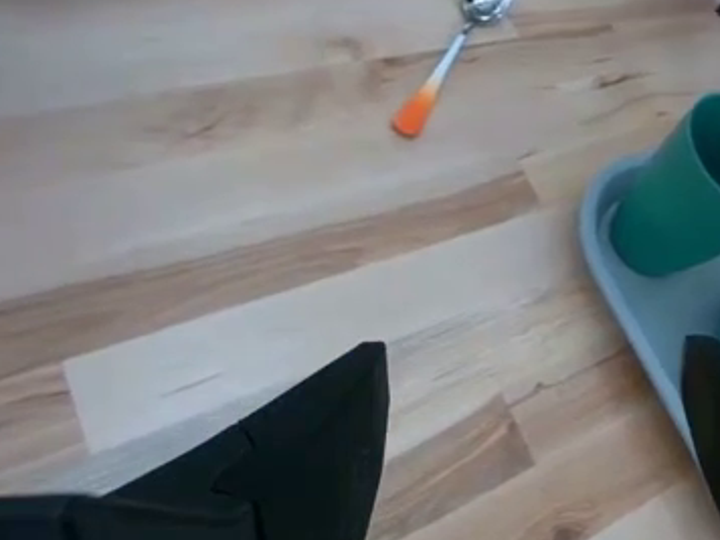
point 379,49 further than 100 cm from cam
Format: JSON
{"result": false}
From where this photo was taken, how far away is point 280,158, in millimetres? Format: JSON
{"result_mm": 377}
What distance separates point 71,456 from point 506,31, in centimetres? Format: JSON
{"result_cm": 37.1}
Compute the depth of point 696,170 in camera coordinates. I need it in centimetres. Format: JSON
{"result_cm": 29.8}
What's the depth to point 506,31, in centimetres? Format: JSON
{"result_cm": 45.8}
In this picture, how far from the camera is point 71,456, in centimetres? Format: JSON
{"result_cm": 29.7}
